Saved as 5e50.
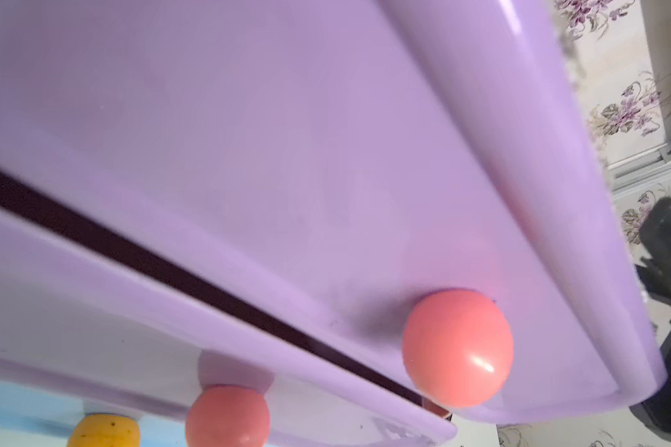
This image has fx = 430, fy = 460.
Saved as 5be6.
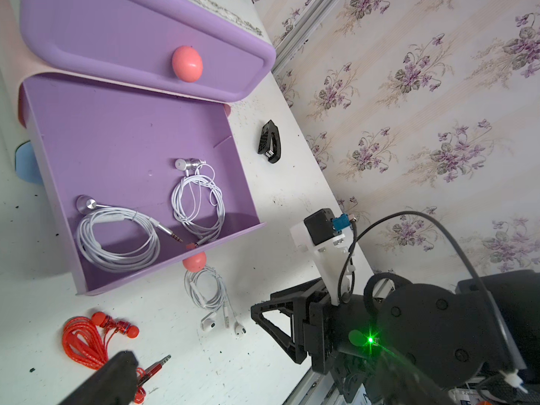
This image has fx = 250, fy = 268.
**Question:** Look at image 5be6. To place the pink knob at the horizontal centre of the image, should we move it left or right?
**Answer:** right

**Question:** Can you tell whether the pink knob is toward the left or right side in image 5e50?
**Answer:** right

